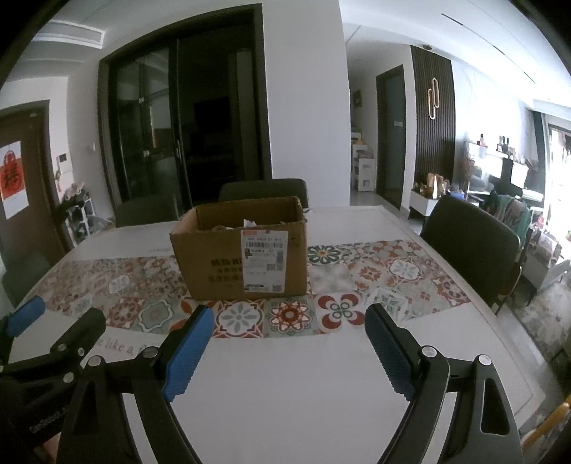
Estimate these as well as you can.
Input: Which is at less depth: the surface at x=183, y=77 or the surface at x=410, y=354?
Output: The surface at x=410, y=354, it seems.
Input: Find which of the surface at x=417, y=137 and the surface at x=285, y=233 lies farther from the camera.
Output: The surface at x=417, y=137 is the more distant one.
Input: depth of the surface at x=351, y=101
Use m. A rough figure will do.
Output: I'd estimate 3.6 meters.
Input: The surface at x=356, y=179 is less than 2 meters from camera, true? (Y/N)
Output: N
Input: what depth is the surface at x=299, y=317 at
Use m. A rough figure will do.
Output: About 0.4 meters from the camera.
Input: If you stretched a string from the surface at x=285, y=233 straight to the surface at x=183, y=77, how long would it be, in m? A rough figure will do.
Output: Looks like 1.8 meters.
